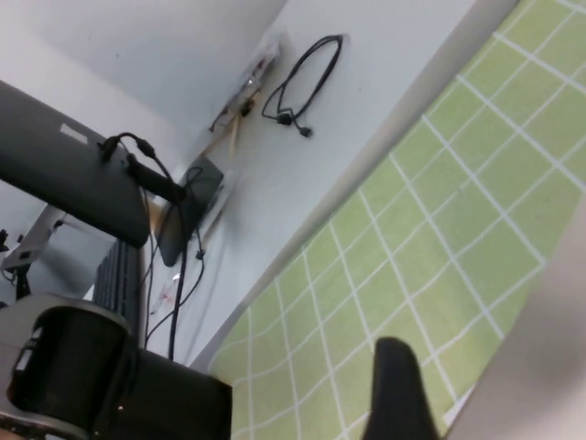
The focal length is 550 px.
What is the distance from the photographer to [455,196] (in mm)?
357

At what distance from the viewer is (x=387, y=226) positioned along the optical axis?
406 mm

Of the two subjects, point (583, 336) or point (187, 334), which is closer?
point (583, 336)

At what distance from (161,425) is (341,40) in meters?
0.469

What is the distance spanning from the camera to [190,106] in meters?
1.046

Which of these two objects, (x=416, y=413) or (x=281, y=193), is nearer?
(x=416, y=413)

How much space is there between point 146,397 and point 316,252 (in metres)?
0.177

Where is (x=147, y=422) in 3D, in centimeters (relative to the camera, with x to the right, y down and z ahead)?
(-10.5, 13.9, 41.0)

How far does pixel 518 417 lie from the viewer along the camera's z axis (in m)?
0.247

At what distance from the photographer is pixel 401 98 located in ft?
1.582

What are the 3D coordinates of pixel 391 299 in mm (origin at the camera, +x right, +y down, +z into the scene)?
(65, 44, 363)

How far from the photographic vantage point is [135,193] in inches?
28.75

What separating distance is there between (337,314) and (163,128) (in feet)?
2.477

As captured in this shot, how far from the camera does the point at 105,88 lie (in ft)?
3.304

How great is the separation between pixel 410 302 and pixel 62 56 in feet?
2.797

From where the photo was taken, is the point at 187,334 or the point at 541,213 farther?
the point at 187,334

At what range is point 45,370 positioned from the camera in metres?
0.382
